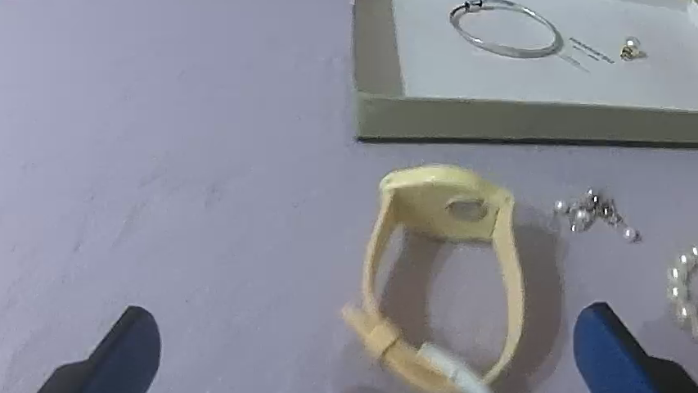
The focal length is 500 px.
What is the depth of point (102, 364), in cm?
8.0
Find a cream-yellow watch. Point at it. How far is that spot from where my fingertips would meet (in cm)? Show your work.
Where the fingertips would meet: at (367, 304), depth ≈ 13.1 cm
Cream-yellow watch: at (436, 201), depth ≈ 17.5 cm
Forward = object depth − fingertip depth = 17.5 − 13.1 = 4.4 cm
Right of the fingertips ≈ 2.4 cm
Down from the fingertips ≈ -2.5 cm
Distance = √(forward² + right² + down²) = √(4.4² + 2.4² + (-2.5)²) = 5.6 cm
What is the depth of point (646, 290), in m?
0.178
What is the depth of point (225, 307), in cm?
17.3
